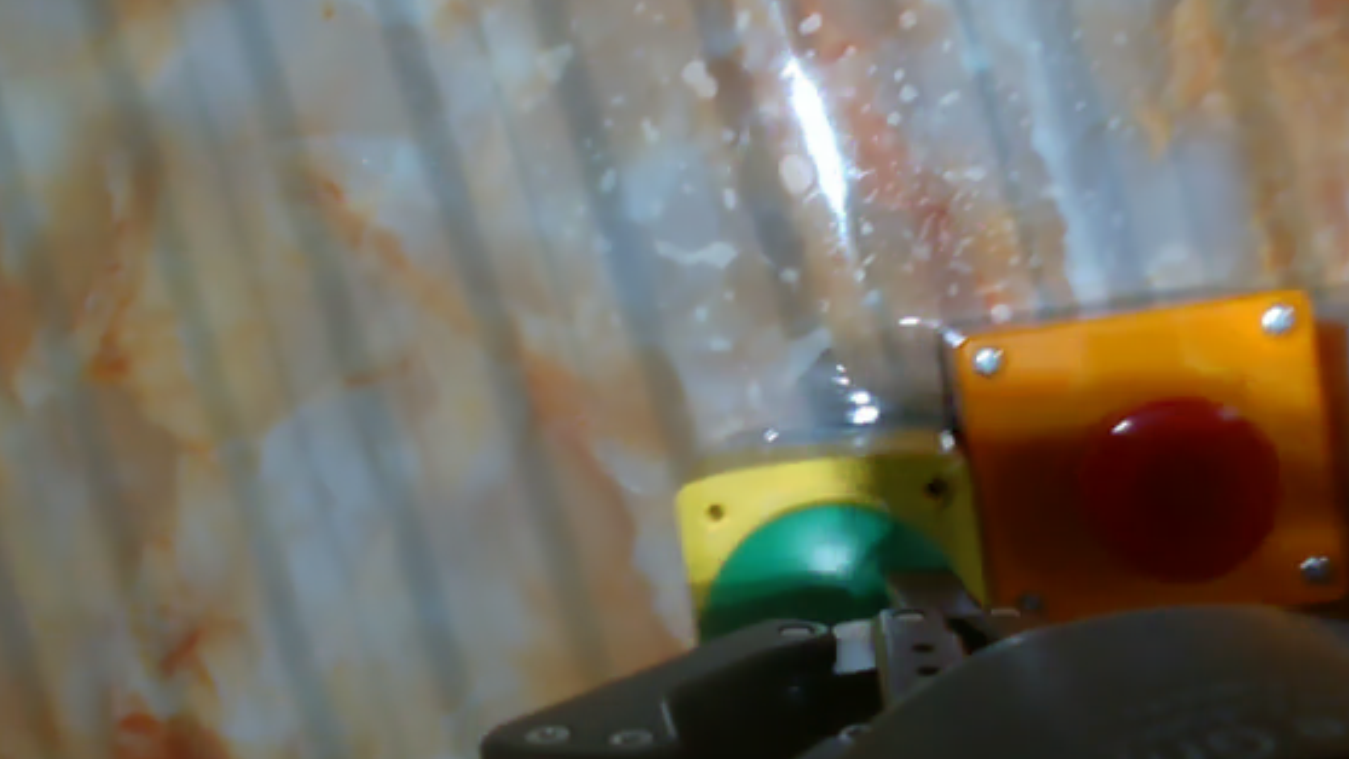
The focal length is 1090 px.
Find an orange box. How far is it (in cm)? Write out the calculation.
Position in the image: (1222, 354)
Endpoints: (976, 490), (1328, 443)
Span in the image = sqrt((1328 - 976)^2 + (490 - 443)^2) = 355 px
True span ≈ 7.8 cm
Depth = focal length * true span / span in the image = 1090 * 7.8 / 355 = 23.9 cm
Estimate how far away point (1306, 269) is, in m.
0.306
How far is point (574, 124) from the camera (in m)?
0.324
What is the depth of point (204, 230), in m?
0.338
